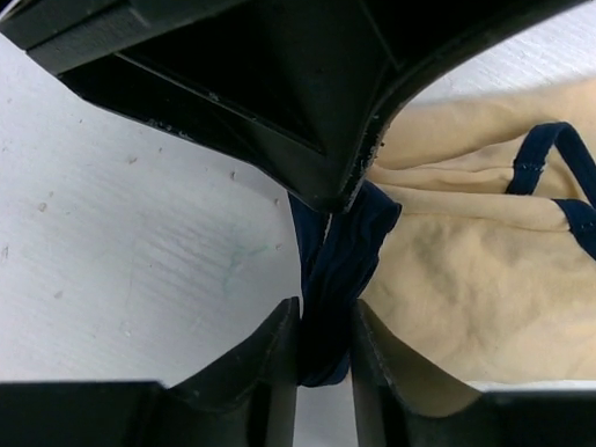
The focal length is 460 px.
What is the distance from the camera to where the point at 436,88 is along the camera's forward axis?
0.527ft

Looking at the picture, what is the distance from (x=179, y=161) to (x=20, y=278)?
7.2 centimetres

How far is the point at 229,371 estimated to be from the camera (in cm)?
8.7

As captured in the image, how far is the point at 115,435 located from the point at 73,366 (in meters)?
0.158

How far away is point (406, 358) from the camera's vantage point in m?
0.095

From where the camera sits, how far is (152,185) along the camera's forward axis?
6.53 inches

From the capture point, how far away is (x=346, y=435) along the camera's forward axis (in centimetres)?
17.0

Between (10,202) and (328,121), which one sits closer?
(328,121)

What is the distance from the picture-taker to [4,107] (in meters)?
0.166

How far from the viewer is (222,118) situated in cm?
10.7

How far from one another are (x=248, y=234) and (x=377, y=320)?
62 millimetres

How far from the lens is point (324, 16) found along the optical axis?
0.066 metres

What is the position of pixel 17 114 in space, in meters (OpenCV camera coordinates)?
(-0.098, -0.038, 0.166)

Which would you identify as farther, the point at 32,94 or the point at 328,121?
the point at 32,94

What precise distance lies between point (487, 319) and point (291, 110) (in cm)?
10.6

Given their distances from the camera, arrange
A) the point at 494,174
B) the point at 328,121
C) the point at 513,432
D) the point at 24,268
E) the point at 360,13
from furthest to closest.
the point at 24,268 → the point at 494,174 → the point at 328,121 → the point at 360,13 → the point at 513,432

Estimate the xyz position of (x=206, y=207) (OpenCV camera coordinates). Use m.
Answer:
(-0.033, -0.006, 0.166)
